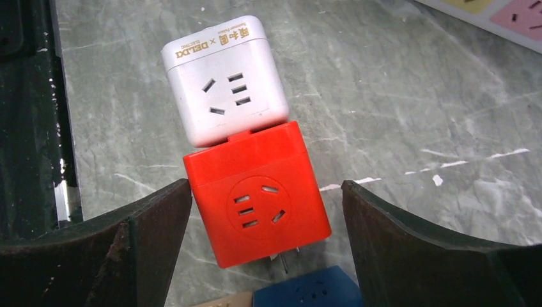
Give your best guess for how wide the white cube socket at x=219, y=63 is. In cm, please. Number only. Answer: 5.5
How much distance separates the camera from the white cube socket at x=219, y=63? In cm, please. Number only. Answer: 14.1
